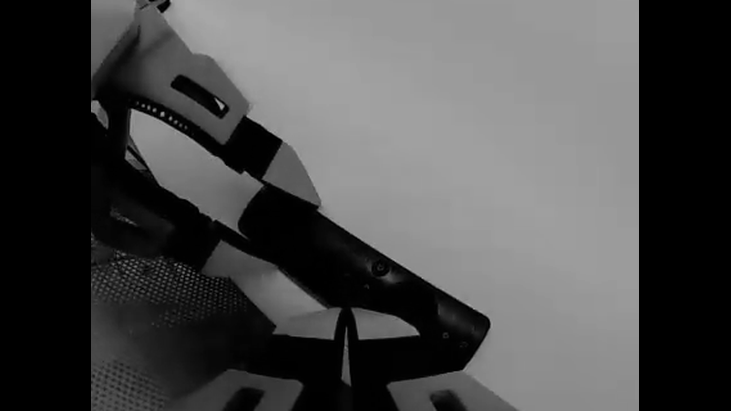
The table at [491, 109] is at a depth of 156 millimetres.
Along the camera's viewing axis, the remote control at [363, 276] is 133 millimetres out.
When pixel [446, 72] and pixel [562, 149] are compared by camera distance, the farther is pixel [446, 72].
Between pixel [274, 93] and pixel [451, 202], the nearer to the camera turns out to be pixel [451, 202].
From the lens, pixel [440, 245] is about 143 millimetres away.
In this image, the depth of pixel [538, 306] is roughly 125 millimetres.
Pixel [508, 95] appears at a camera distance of 157 millimetres.
